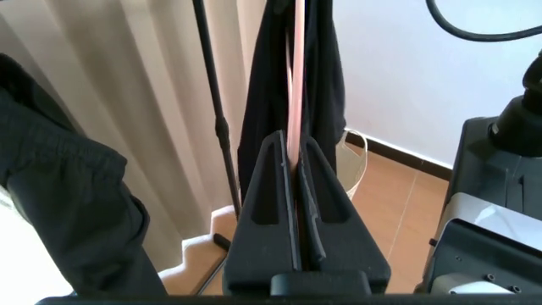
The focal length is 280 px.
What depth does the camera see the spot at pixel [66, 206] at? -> 28.3 cm
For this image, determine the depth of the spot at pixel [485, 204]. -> 37.7 cm
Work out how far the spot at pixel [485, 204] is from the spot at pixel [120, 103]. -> 78.2 cm
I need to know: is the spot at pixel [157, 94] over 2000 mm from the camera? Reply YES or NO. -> NO
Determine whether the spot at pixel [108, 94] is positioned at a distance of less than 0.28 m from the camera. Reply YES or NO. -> NO
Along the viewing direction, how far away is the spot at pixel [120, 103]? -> 70.4 cm
